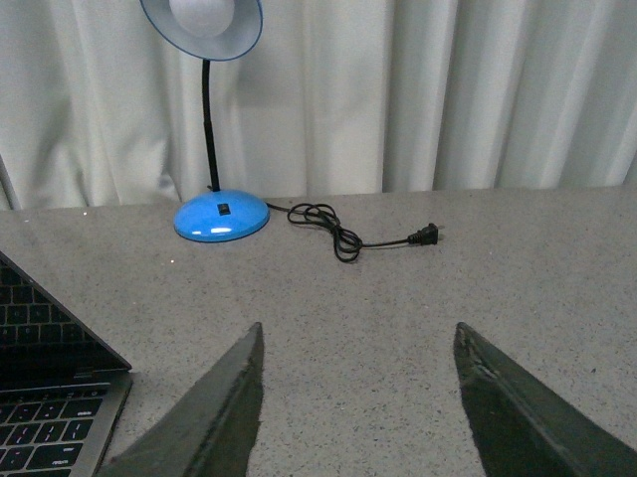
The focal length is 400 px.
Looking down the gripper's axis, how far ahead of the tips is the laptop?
For the fingertips to be even with the laptop, the arm must advance 151 millimeters.
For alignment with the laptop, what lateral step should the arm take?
Measured left/right from the fingertips, the laptop sits 223 millimeters to the left.
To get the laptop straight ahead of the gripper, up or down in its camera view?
Aiming the end effector at the laptop requires, in the camera image, a move down.
